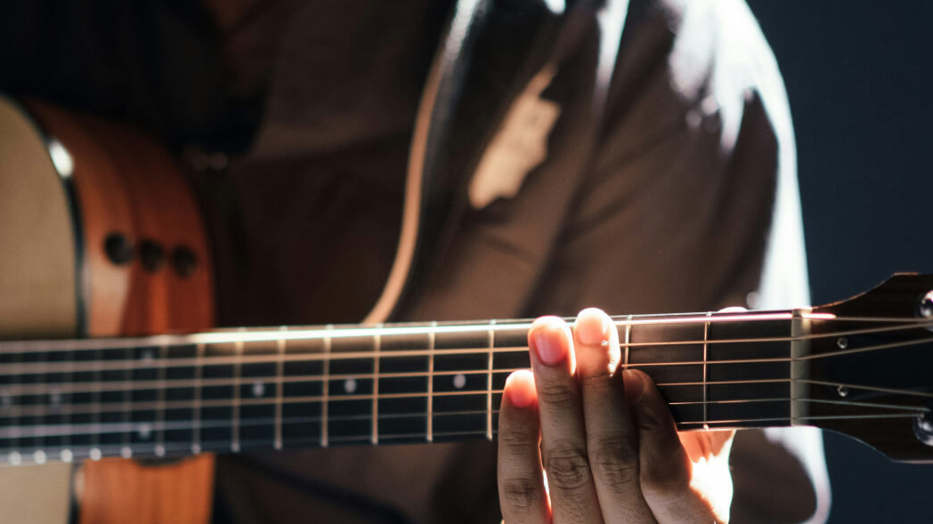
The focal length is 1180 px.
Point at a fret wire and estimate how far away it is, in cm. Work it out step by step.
Pixel: (278, 397)
Opposite edges: (278, 448), (281, 329)
Apparent span = sqrt((281 - 278)**2 + (448 - 329)**2) = 119 px
Actual span ~ 5.0 cm
Distance from the camera = focal length * actual span / apparent span = 1180 * 5.0 / 119 = 49.6 cm
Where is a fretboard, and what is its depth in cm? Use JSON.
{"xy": [257, 389], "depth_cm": 49.5}
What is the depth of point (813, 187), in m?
0.549
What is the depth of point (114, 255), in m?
0.551
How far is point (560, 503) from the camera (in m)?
0.432
